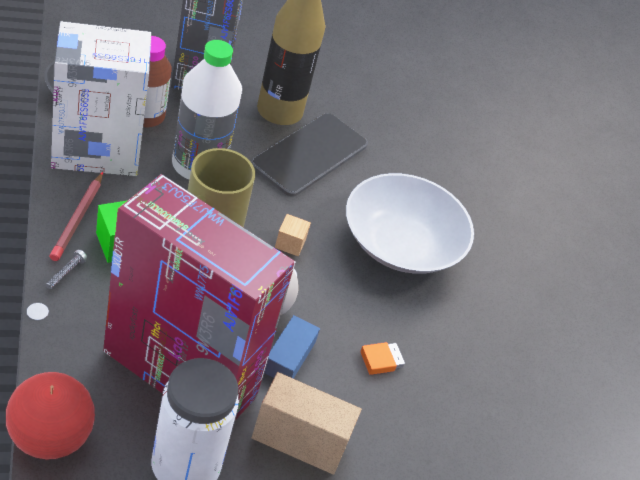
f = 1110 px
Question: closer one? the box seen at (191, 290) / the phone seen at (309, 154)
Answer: box

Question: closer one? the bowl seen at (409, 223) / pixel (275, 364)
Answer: pixel (275, 364)

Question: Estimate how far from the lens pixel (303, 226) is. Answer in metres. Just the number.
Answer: 1.25

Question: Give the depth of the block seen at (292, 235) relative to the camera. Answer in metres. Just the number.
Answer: 1.24

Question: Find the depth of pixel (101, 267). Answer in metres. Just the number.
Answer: 1.19

